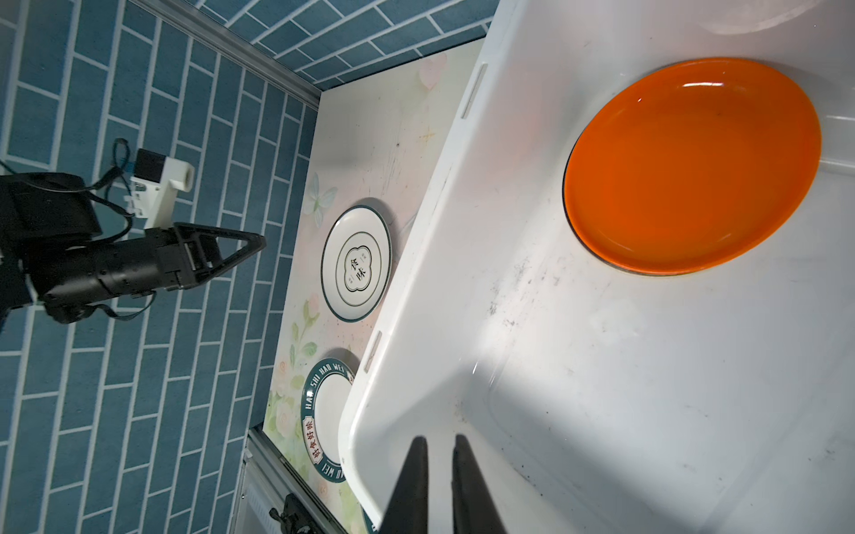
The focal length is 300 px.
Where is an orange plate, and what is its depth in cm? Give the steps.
Location: (693, 163)
Endpoints: (647, 76), (736, 255)
Apparent span = √((736 − 647)² + (255 − 76)²) = 200 px
Physical span ≈ 14.8 cm
Distance = focal length × physical span / apparent span = 300 × 14.8 / 200 = 22.2 cm
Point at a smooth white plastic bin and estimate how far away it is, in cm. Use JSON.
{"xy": [651, 405], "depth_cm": 25.3}
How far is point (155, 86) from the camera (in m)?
0.49
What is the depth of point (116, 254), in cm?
30.6
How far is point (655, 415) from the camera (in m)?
0.25
